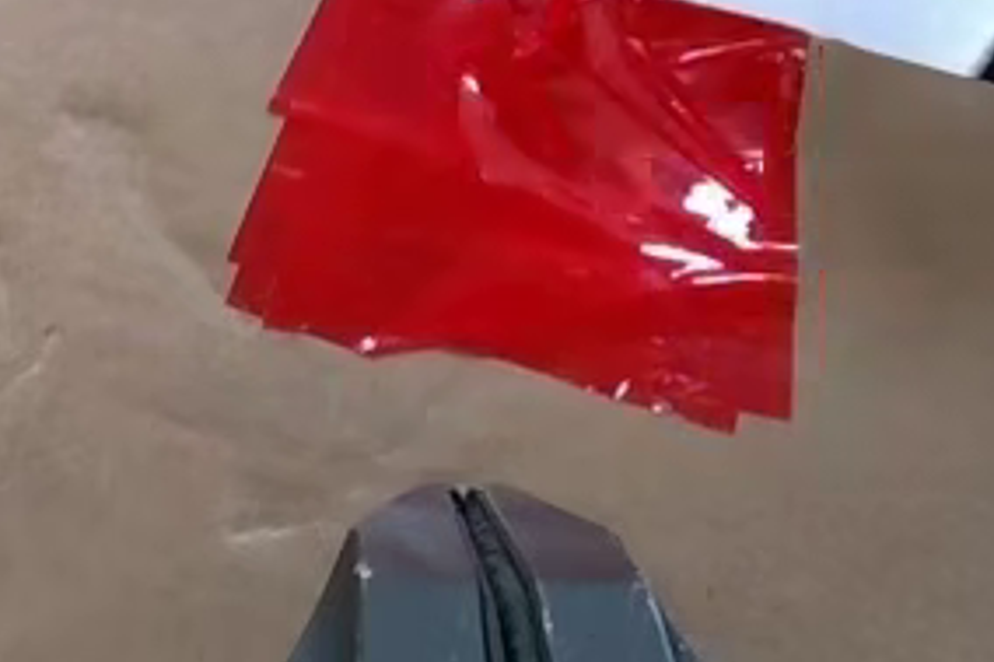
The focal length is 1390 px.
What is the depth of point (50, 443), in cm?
11.1
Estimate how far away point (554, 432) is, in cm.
11.9
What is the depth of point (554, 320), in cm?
12.5
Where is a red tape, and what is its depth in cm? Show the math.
Location: (537, 159)
Opposite edges: (282, 114), (795, 223)
Apparent span = √((795 − 282)² + (223 − 114)²) = 524 px
Actual span ≈ 5.1 cm
Distance = focal length × actual span ÷ apparent span = 1390 × 5.1 ÷ 524 = 13.5 cm
